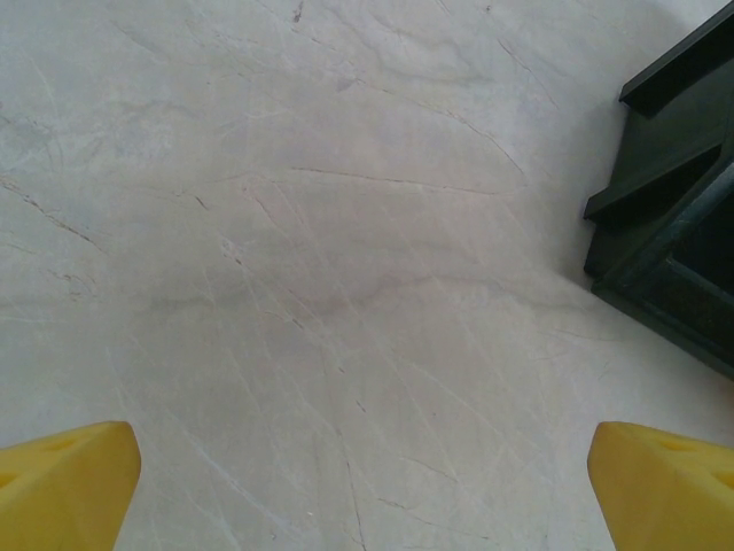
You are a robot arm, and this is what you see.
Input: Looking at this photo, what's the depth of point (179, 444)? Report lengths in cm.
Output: Its depth is about 14.6 centimeters.
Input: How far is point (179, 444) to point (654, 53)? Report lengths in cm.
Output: It's about 35.3 centimeters.
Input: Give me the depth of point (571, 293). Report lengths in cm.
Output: About 21.4 centimeters.
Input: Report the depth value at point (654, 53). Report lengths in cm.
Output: Looks like 29.1 centimeters.
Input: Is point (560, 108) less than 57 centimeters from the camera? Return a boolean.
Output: true
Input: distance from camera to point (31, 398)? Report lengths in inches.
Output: Roughly 5.4 inches.
